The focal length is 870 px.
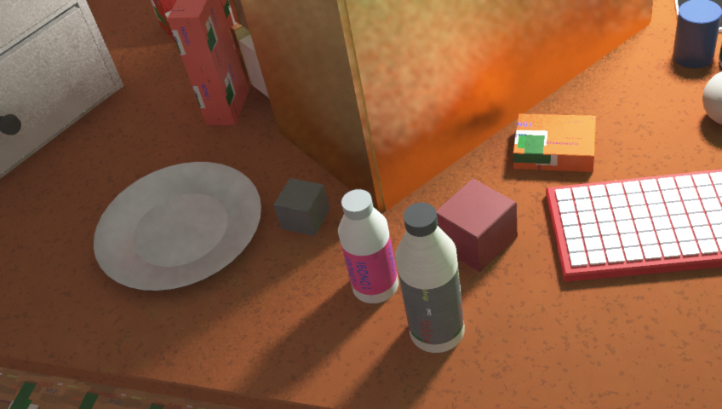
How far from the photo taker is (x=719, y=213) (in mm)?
931

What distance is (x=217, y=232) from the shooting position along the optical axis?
104.3cm

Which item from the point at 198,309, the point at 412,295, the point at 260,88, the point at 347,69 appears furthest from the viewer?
the point at 260,88

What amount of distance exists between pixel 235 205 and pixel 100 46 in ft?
1.145

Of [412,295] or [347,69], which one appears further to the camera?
[347,69]

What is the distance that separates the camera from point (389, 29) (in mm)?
875

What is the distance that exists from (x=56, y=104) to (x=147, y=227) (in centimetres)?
25.9

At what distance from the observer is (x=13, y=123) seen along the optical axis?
1114mm

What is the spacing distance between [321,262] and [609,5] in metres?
0.498

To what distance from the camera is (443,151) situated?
40.99 inches

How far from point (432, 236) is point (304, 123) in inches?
13.24

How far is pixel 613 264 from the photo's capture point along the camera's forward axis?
2.985 ft

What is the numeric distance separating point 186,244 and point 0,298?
0.227 meters

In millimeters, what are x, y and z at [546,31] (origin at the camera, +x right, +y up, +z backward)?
(224, 210, -1049)

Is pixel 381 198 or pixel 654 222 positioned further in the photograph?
pixel 381 198

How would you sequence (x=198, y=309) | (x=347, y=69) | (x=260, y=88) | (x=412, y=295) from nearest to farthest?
(x=412, y=295)
(x=347, y=69)
(x=198, y=309)
(x=260, y=88)

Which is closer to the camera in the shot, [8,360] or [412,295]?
[412,295]

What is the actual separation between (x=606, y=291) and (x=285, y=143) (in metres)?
0.459

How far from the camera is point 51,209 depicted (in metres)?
1.121

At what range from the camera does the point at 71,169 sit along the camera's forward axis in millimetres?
1170

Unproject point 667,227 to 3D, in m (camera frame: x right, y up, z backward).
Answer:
(0.329, -0.024, -0.929)

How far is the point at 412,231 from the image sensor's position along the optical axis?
2.537ft

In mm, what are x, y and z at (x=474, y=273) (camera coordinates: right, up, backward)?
(124, -76, -947)
